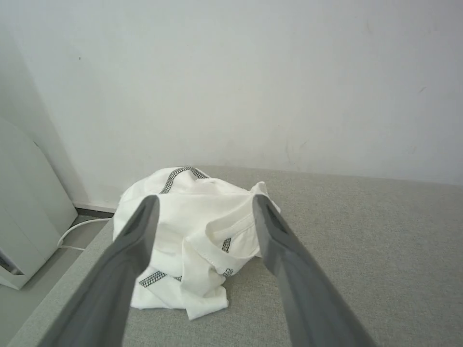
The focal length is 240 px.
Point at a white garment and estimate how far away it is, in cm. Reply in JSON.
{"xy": [206, 242], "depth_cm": 21.2}
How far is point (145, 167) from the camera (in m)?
0.759
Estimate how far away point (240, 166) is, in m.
0.652
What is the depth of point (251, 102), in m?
0.547
